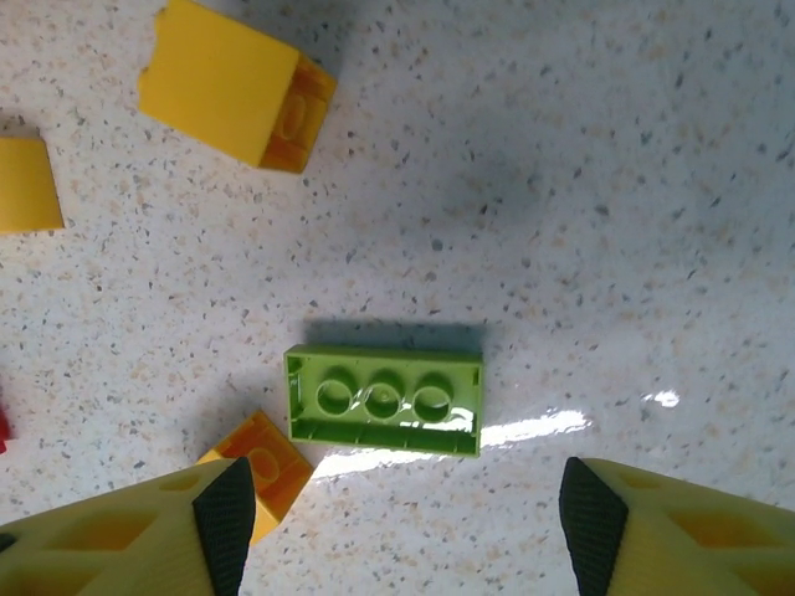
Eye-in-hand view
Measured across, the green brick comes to 3.2 cm.
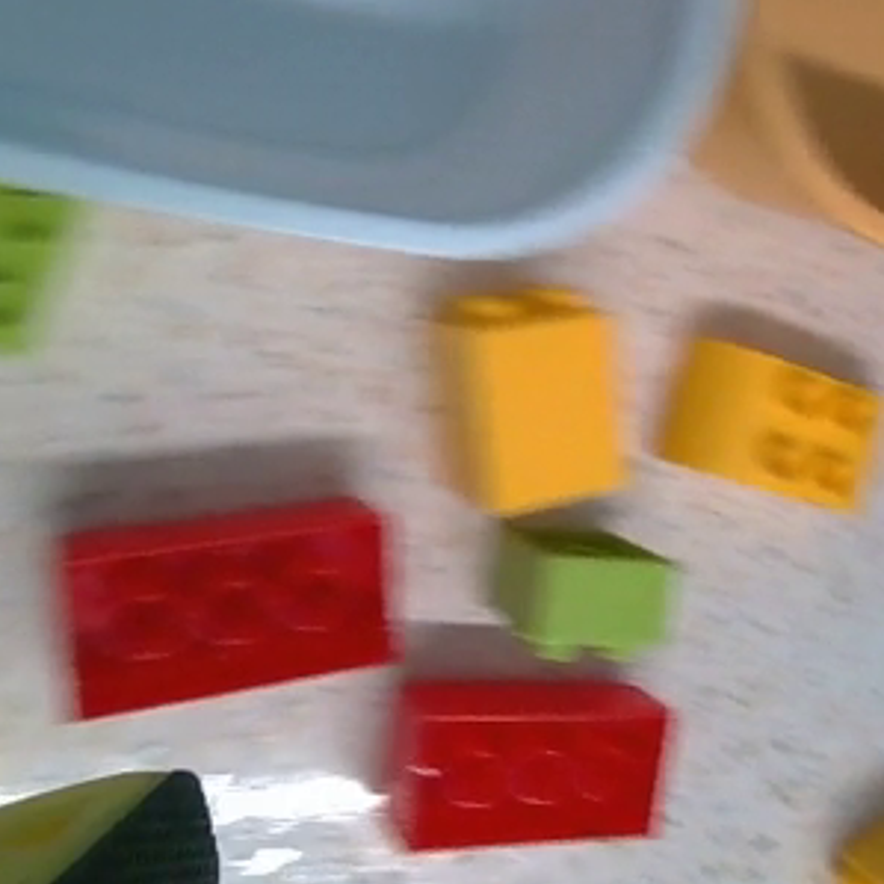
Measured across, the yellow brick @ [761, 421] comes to 3.1 cm.
